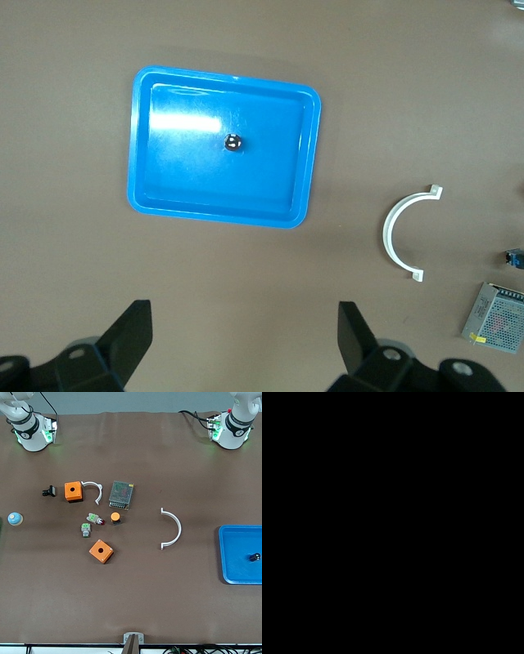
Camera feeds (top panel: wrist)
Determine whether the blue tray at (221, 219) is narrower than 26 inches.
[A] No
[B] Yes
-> [B] Yes
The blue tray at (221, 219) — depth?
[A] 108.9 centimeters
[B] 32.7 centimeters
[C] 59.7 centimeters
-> [C] 59.7 centimeters
